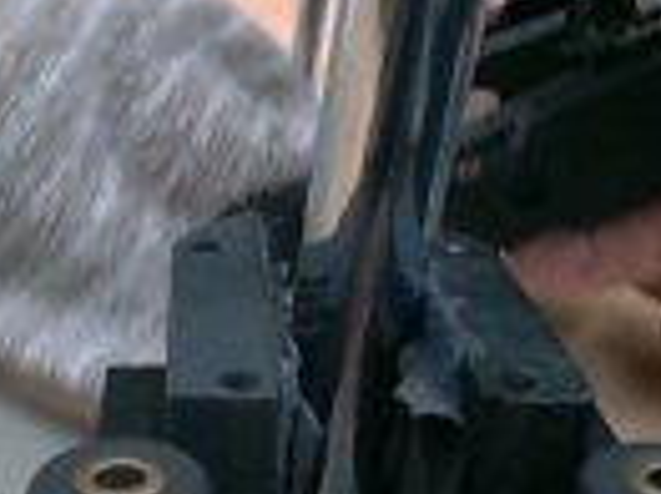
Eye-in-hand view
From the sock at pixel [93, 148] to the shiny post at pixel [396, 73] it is 17.1 cm.
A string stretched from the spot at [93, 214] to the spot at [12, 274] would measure 2.6 cm.
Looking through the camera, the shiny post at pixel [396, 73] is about 8.5 cm away.
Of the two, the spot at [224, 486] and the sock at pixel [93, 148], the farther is the sock at pixel [93, 148].
